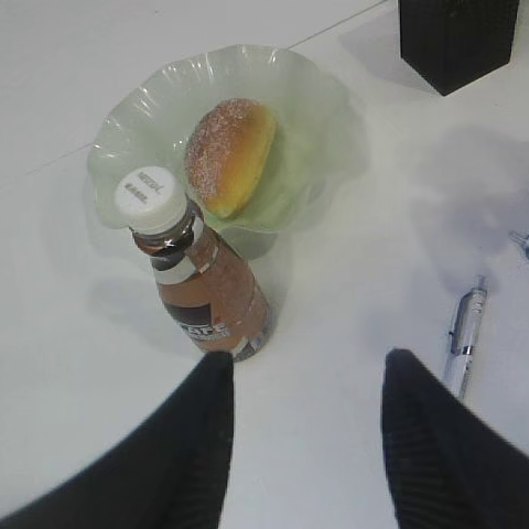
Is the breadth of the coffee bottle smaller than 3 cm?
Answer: No.
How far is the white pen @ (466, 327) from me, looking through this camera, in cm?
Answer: 35.7 cm.
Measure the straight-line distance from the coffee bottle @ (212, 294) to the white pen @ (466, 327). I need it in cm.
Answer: 16.8 cm.
